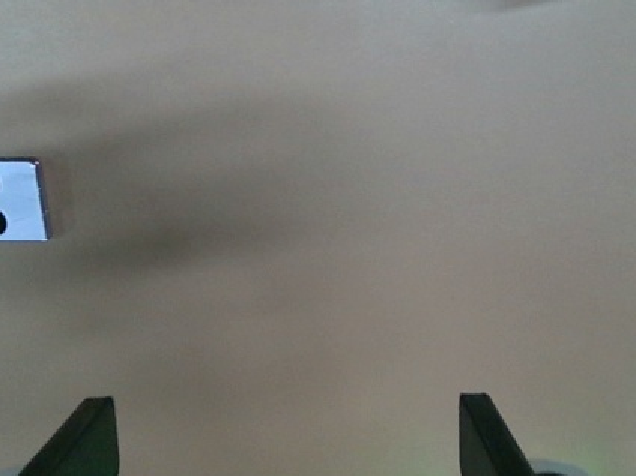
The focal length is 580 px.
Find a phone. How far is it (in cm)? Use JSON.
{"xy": [3, 185], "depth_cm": 57.1}
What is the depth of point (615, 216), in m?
0.582
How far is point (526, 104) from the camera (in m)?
0.552
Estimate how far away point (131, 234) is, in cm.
60.1
